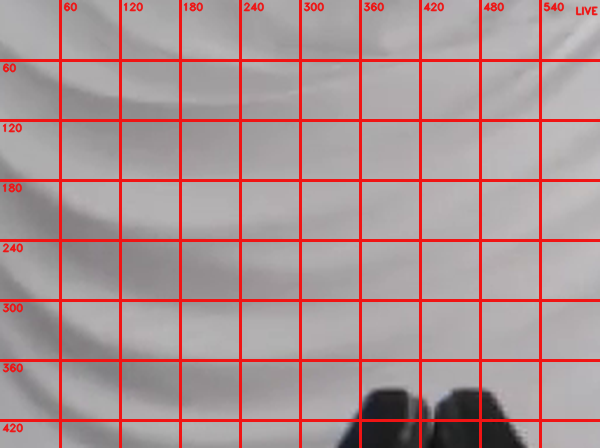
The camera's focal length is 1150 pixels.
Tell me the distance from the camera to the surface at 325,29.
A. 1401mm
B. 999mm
B

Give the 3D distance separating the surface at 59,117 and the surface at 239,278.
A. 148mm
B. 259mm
B

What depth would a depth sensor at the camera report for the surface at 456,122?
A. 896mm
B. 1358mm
A

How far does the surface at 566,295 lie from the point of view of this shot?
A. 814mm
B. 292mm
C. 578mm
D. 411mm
A

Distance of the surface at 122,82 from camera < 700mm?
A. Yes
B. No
B

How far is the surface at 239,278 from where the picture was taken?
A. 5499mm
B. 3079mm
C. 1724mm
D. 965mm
D

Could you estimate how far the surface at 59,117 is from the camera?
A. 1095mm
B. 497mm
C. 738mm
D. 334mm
A

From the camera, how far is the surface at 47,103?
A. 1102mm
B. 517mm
A

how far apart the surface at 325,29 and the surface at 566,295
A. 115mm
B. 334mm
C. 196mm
B

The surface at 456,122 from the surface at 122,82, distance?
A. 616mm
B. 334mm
B

